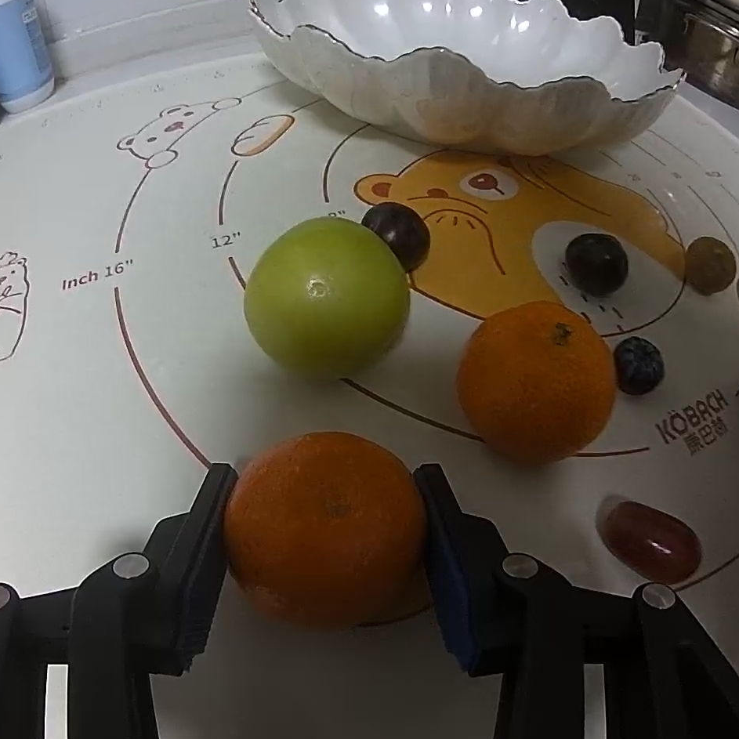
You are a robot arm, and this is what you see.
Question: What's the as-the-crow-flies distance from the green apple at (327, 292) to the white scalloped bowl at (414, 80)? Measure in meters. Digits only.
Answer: 0.120

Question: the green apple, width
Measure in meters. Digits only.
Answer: 0.045

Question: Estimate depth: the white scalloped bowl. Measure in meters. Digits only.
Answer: 0.179

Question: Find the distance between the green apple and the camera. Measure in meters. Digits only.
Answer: 0.124

